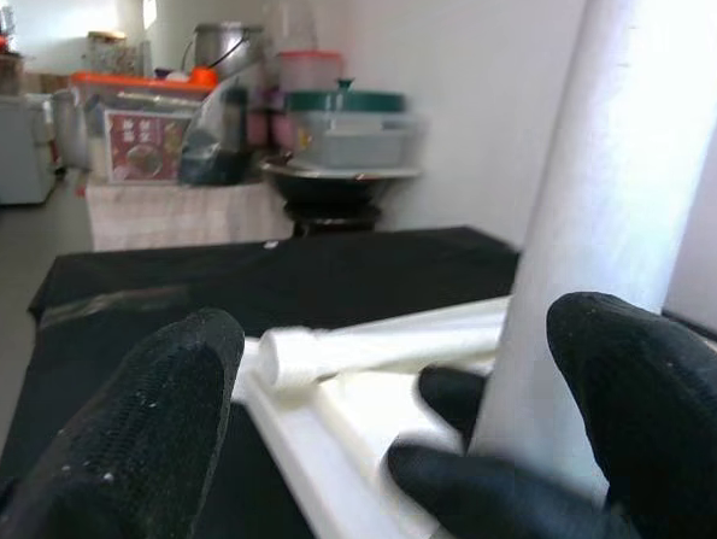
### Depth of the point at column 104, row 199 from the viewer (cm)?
114.5 centimetres

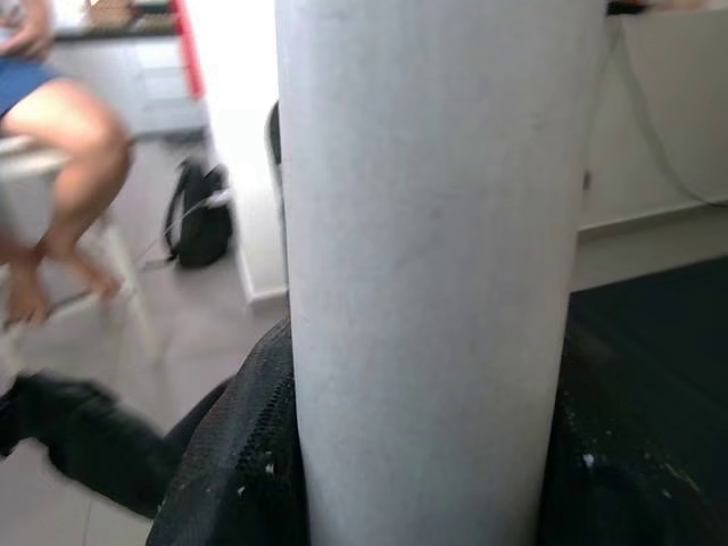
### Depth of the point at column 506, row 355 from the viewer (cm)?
5.4 centimetres

